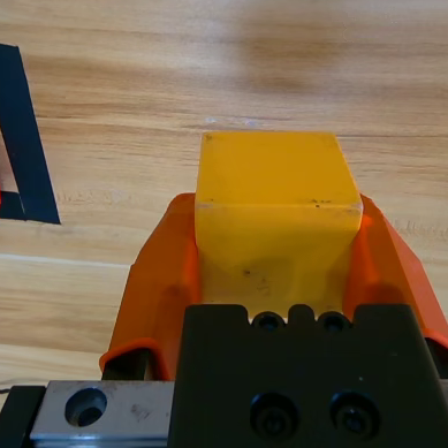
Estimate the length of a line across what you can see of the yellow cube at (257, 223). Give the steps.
True span ~ 4.1 cm
Edge pixels: (196, 223), (359, 223)
Span in the image = 359 - 196 = 163 px
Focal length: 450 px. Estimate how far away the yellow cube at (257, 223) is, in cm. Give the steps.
Distance = focal length * true span / span in the image = 450 * 4.1 / 163 = 11.3 cm
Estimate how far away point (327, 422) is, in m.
0.06
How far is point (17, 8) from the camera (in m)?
0.19
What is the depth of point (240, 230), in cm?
11.3
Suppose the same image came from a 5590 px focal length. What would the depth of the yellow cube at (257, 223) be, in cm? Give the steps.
Distance = focal length * true span / span in the image = 5590 * 4.1 / 163 = 140.6 cm
